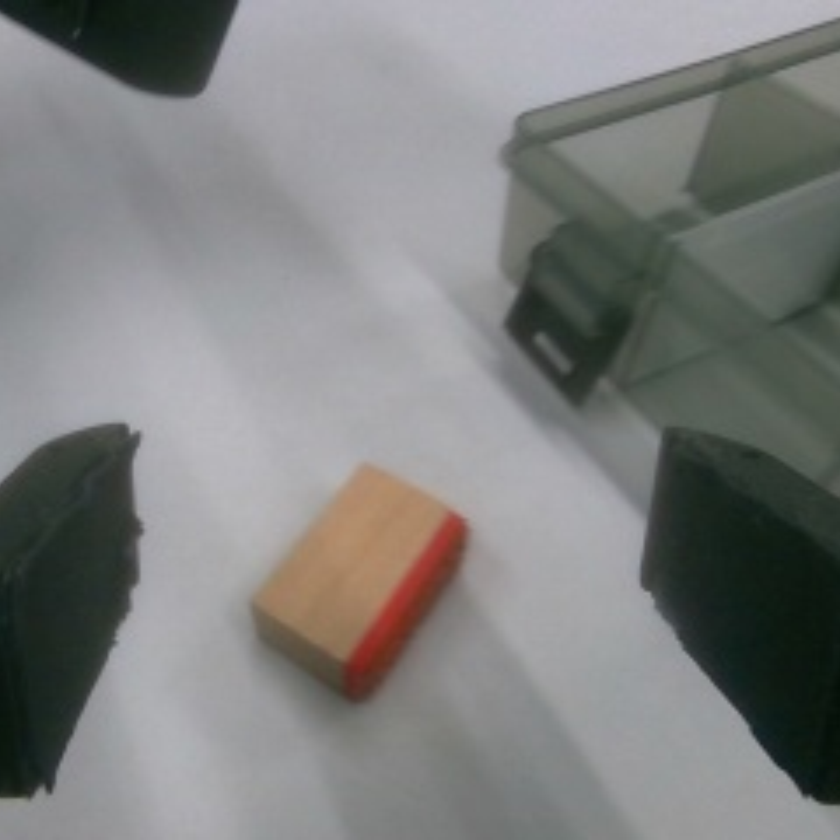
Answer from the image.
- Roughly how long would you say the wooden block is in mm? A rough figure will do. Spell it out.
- Thirty-six millimetres.
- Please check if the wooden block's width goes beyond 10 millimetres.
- Yes.
